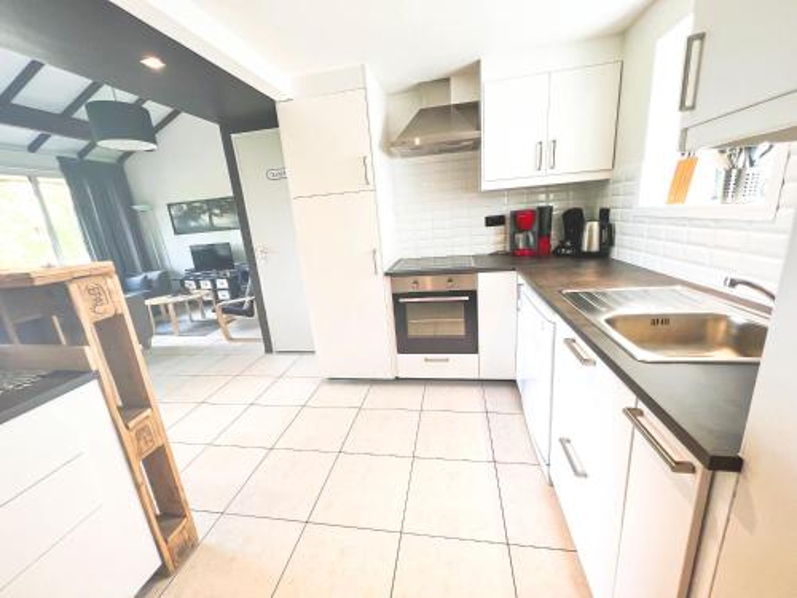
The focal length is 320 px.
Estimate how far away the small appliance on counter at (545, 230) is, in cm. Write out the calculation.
Edges: (545, 205), (544, 256)
Physical size: about 38.6 cm
Apparent size = sqrt((545 - 544)^2 + (256 - 205)^2) = 51 px
Distance from the camera = focal length * physical size / apparent size = 320 * 38.6 / 51 = 242.2 cm
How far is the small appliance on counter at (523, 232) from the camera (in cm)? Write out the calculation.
Edges: (523, 208), (523, 256)
Physical size: about 36.2 cm
Apparent size = 256 - 208 = 48 px
Distance from the camera = focal length * physical size / apparent size = 320 * 36.2 / 48 = 241.3 cm
